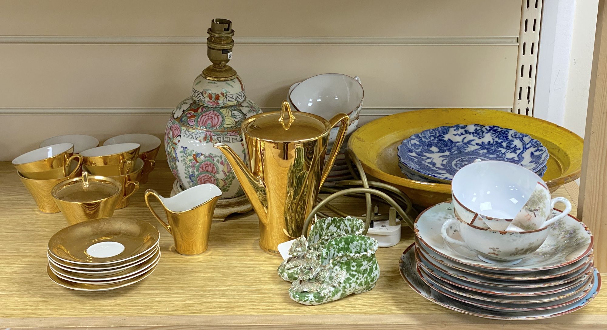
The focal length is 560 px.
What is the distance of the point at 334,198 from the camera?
0.84 m

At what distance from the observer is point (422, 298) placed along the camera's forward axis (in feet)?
2.33

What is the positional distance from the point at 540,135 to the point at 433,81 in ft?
0.77

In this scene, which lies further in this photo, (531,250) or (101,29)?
(101,29)

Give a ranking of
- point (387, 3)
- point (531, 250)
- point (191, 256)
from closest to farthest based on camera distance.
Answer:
point (531, 250) < point (191, 256) < point (387, 3)

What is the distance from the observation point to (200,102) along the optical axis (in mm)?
892

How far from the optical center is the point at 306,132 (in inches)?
30.5

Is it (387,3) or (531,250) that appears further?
(387,3)

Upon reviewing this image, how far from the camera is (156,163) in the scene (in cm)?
115

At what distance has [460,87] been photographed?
3.66 ft

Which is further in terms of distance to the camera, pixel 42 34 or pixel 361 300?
pixel 42 34

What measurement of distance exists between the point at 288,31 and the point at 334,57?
0.34 feet

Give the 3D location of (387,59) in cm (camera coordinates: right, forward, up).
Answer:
(17, 110, 21)

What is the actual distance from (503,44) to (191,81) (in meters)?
0.61

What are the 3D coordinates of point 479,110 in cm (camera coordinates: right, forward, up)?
(34, 106, 10)

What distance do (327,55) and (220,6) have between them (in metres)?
0.22

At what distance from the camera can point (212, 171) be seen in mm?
885

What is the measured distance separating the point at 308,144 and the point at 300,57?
379 mm

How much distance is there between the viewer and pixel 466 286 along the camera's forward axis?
2.15ft

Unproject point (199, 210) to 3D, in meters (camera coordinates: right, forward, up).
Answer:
(-0.15, 0.79, -0.06)

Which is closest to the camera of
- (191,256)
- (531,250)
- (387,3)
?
(531,250)

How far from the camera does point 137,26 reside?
3.50ft

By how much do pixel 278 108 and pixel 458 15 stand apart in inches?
15.4
